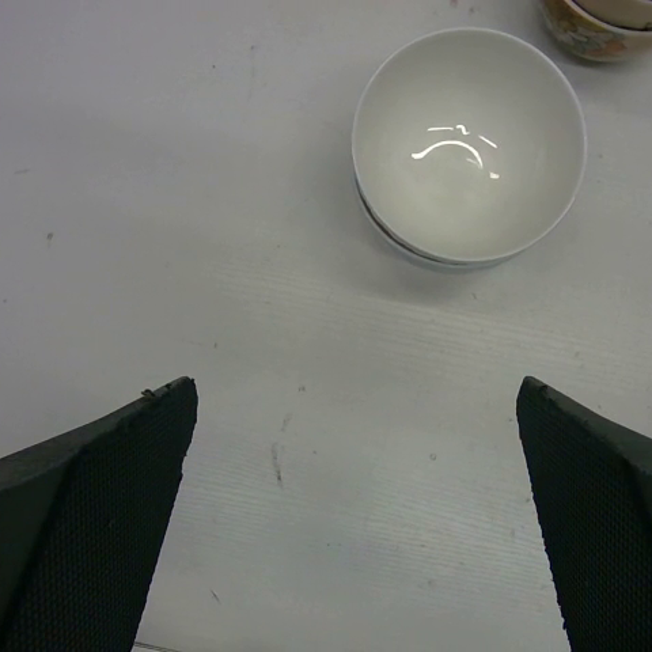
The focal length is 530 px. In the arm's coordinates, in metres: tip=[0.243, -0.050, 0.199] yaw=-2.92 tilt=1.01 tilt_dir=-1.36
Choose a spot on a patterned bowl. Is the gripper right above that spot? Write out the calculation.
Patterned bowl: pixel (583, 34)
Going straight down, the gripper lands at: (356, 419)
Offset right in the picture ≈ 0.136 m
Offset up in the picture ≈ 0.233 m
Picture right, in the arm's axes = (cos(yaw), sin(yaw)) = (cos(-2.92), sin(-2.92)) = (-0.976, -0.220)
Picture up, in the arm's axes = (-sin(yaw), cos(yaw)) = (0.220, -0.976)
Move = offset right · picture right + offset up · picture up = 0.136 · (-0.976, -0.220) + 0.233 · (0.220, -0.976) = (-0.081, -0.257) m
Goal = tip + move = (0.243, -0.050) + (-0.081, -0.257) = (0.162, -0.307) m
Length of the move = √((-0.081)² + (-0.257)²) = 0.269 m
Lined up (within 0.02 m)? 0.269 ≥ 0.02, so no
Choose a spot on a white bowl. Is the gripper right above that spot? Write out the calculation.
White bowl: pixel (469, 128)
Going straight down, the gripper lands at: (356, 419)
Offset right in the picture ≈ 0.069 m
Offset up in the picture ≈ 0.180 m
Picture right, in the arm's axes = (cos(yaw), sin(yaw)) = (cos(-2.92), sin(-2.92)) = (-0.976, -0.220)
Picture up, in the arm's axes = (-sin(yaw), cos(yaw)) = (0.220, -0.976)
Move = offset right · picture right + offset up · picture up = 0.069 · (-0.976, -0.220) + 0.180 · (0.220, -0.976) = (-0.028, -0.191) m
Goal = tip + move = (0.243, -0.050) + (-0.028, -0.191) = (0.215, -0.241) m
Length of the move = √((-0.028)² + (-0.191)²) = 0.193 m
Lined up (within 0.02 m)? 0.193 ≥ 0.02, so no
